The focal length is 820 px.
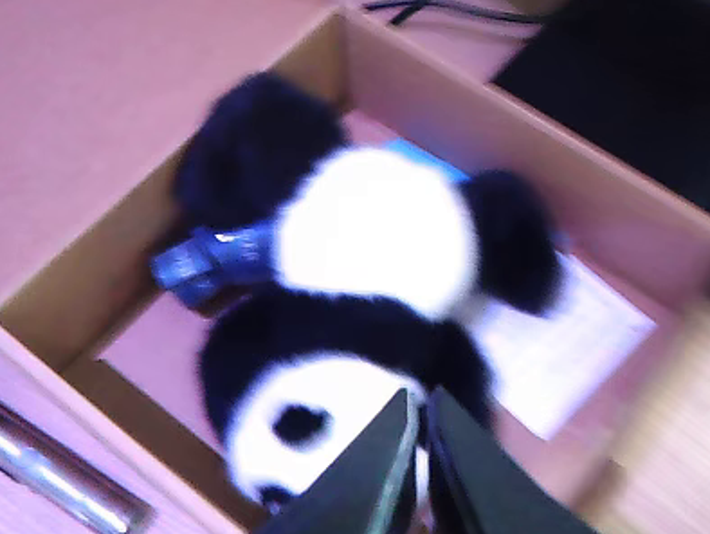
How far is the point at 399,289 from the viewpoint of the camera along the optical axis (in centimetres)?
30.3

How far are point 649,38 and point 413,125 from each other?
0.154 m

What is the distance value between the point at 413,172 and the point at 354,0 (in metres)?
0.185

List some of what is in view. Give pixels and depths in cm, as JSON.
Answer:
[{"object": "panda toy", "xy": [361, 239], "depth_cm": 30.6}]

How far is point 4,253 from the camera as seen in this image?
12.47 inches

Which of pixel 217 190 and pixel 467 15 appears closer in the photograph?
pixel 217 190

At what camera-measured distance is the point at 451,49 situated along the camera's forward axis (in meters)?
0.446

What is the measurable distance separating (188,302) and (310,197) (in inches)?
2.93

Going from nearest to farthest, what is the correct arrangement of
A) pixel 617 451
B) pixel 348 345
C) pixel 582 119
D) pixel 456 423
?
pixel 456 423 → pixel 348 345 → pixel 617 451 → pixel 582 119

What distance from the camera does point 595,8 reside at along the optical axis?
45.4 centimetres

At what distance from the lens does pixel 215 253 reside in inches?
13.44

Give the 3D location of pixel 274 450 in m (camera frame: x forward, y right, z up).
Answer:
(0.288, -0.027, -0.063)

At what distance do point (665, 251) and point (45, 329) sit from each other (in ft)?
0.836

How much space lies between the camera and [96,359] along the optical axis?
1.180 ft

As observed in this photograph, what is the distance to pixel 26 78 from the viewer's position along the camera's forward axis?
37.5 centimetres

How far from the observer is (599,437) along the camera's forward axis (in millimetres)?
344

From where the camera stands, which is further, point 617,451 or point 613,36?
point 613,36

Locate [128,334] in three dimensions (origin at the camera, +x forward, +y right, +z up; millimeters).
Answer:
(365, -98, -29)
